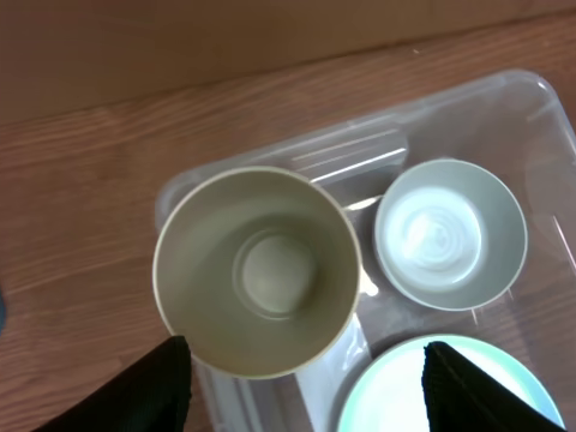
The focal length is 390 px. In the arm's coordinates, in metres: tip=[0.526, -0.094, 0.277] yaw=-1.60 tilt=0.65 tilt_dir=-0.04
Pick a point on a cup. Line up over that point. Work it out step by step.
Cup: at (450, 227)
Going straight down, the gripper lands at: (304, 310)
Offset right in the image ≈ 0.132 m
Offset up in the image ≈ 0.076 m
Image right, in the arm's axes = (cos(yaw), sin(yaw)) = (cos(-1.60), sin(-1.60)) = (-0.029, -1.000)
Image up, in the arm's axes = (-sin(yaw), cos(yaw)) = (1.000, -0.029)
Move = offset right × image right + offset up × image up = 0.132 × (-0.029, -1.000) + 0.076 × (1.000, -0.029) = (0.072, -0.134) m
Goal = tip + move = (0.526, -0.094) + (0.072, -0.134) = (0.598, -0.228) m
Distance to move = √(0.072² + (-0.134)²) = 0.152 m
Lined up to begin with (within 0.02 m)? 0.152 ≥ 0.02, so no
